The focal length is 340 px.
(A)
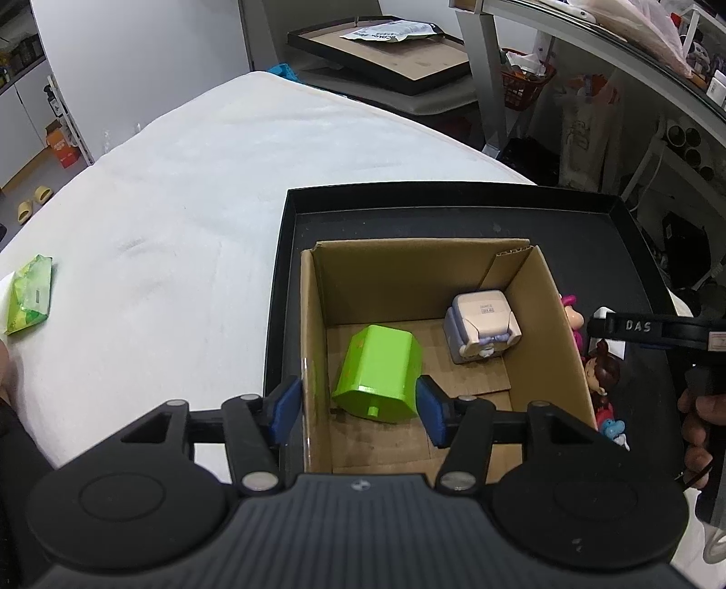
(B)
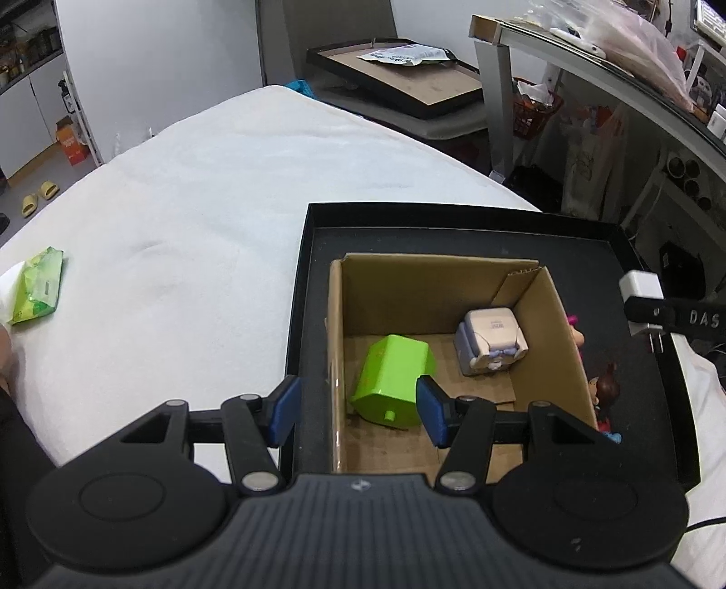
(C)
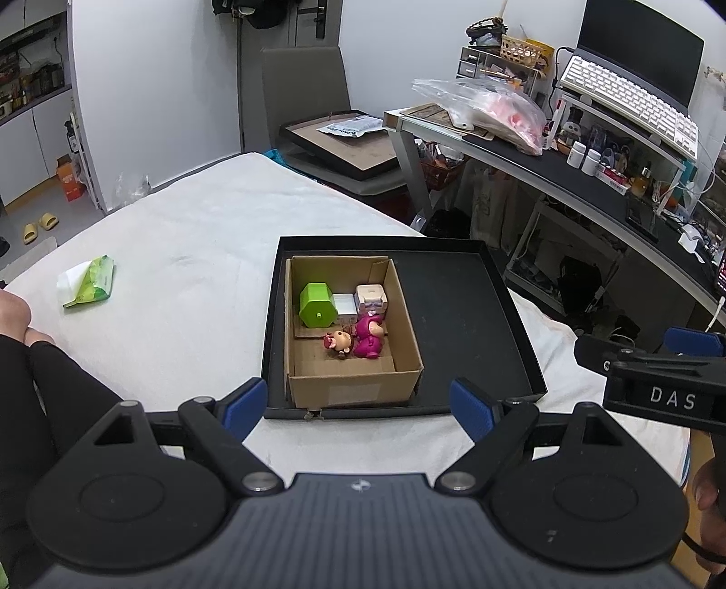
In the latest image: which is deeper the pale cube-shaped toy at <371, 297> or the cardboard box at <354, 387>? pale cube-shaped toy
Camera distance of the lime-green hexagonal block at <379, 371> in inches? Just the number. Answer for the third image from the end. 8.1
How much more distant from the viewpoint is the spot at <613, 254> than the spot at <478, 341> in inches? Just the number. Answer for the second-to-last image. 5.2
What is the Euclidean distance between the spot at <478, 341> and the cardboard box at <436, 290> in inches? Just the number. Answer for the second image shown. 2.0
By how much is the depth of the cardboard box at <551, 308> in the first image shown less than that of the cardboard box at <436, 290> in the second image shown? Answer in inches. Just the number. 2.2
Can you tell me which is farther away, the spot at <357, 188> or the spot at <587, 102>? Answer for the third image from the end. spot at <587, 102>
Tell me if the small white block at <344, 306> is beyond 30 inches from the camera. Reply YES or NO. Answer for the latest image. NO
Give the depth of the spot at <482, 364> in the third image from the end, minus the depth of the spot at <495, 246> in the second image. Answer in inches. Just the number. -4.4
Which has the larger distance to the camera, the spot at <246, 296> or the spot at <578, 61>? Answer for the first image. spot at <578, 61>
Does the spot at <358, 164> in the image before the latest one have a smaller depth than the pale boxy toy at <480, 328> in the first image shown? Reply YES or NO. NO
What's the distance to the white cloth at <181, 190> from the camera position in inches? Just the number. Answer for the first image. 15.6
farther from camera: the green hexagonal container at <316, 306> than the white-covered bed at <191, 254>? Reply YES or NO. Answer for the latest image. NO
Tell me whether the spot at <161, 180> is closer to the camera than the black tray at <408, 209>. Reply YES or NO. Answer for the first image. NO
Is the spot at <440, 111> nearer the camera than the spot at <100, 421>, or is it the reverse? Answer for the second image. spot at <100, 421>
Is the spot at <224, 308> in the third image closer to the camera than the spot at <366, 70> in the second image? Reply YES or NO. YES
